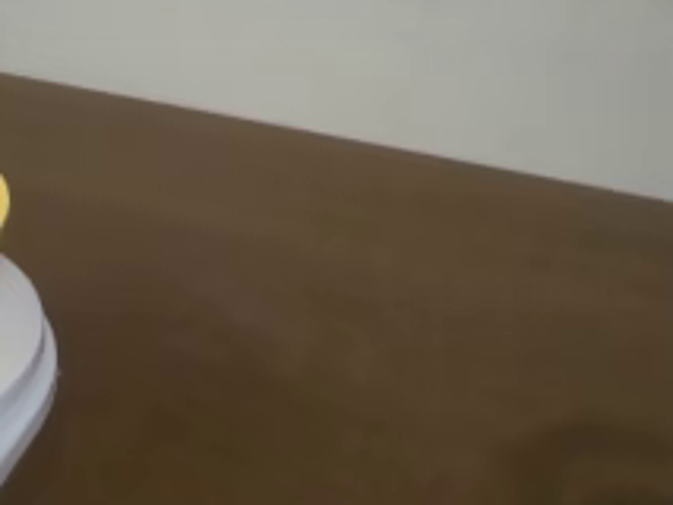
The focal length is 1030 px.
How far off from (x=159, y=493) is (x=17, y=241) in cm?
18.2

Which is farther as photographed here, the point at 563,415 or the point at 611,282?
the point at 611,282

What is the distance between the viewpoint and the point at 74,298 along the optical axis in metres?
0.443

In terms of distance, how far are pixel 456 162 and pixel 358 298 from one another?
17.7 centimetres

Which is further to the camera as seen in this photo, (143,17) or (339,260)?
(143,17)

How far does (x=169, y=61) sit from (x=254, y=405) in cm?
30.3

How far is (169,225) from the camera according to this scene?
0.514m

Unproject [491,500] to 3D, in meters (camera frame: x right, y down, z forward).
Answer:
(0.052, 0.087, 0.378)

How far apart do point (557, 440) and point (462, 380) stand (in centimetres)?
4.5

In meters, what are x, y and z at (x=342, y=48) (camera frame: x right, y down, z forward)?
(0.001, -0.120, 0.613)

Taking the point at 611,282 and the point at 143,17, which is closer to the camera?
the point at 611,282

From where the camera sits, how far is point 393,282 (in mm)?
498

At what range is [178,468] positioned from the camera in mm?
362

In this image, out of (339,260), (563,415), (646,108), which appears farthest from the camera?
(646,108)

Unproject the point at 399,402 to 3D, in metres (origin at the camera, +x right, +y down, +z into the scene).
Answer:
(0.023, 0.059, 0.419)

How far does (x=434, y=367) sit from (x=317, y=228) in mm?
120

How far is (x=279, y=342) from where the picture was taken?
44.0 centimetres

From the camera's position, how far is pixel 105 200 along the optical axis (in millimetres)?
527

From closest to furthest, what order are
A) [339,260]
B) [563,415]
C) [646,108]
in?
[563,415] < [339,260] < [646,108]

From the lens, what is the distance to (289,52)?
2.031ft

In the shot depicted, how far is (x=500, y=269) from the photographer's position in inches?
20.73

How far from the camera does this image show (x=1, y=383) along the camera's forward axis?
0.330 meters

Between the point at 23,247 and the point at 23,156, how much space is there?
0.336 feet
